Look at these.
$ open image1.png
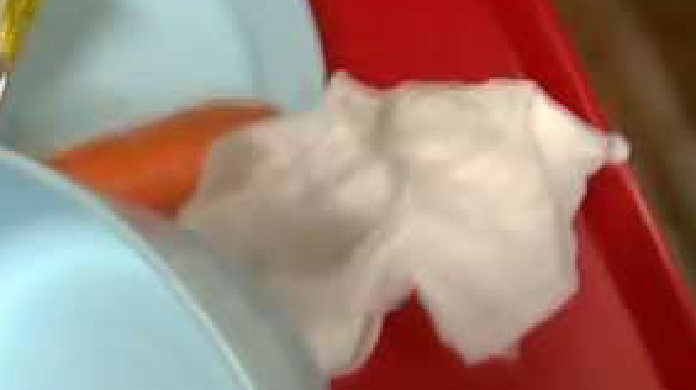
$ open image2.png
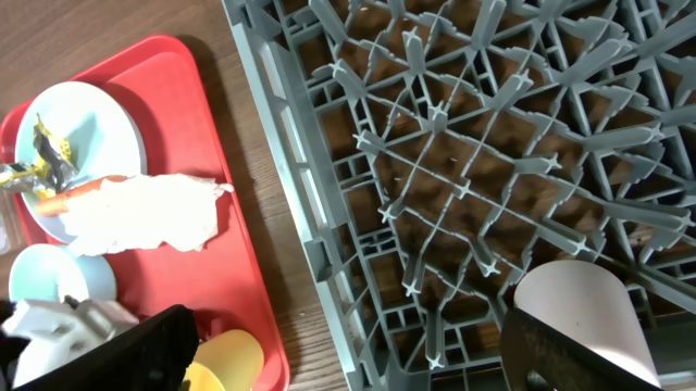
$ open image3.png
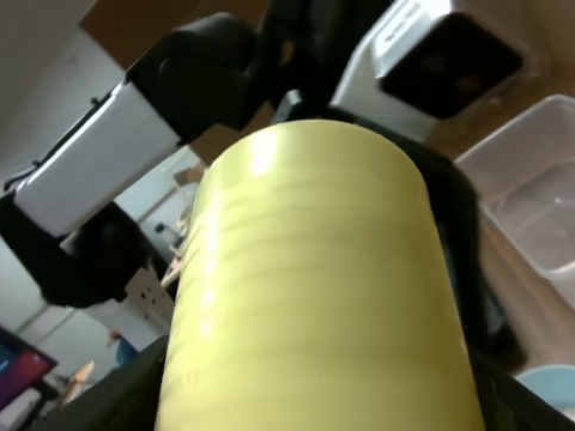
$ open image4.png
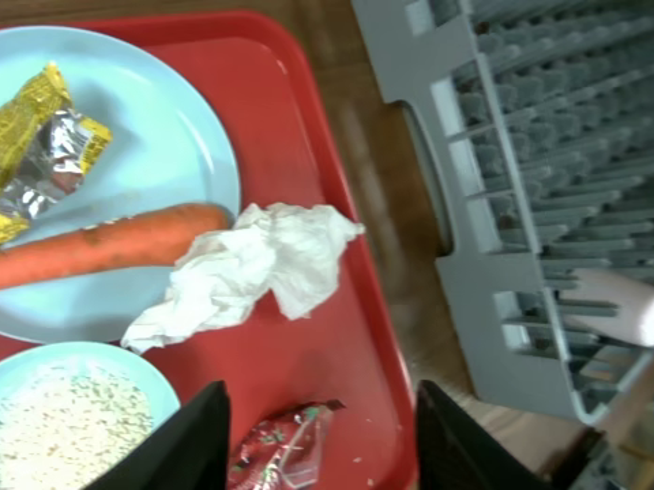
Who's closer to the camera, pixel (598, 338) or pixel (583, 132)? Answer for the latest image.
Pixel (598, 338).
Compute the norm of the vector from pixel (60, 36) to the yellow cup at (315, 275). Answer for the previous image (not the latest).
275.1 cm.
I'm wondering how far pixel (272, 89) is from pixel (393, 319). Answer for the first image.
8.7 cm.
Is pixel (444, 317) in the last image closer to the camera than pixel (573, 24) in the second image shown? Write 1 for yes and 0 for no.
0
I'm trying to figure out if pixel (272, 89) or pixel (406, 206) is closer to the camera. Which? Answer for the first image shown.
Pixel (406, 206).
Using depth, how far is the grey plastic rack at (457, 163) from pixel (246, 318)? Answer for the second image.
26.6 cm.
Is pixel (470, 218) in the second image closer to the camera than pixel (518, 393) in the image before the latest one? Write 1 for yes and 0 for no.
0
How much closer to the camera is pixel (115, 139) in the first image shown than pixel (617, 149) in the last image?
33.4 cm.
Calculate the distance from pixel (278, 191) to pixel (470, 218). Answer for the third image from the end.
18.5 cm.
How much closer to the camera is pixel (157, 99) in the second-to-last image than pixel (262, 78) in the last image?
8.7 cm.
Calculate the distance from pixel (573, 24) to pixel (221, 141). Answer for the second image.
32.7 cm.
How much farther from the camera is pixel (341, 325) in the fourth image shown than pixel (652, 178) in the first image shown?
5.9 cm.
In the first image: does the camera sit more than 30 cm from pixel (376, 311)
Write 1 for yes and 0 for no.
0
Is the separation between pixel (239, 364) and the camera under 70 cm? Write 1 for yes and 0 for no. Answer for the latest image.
1
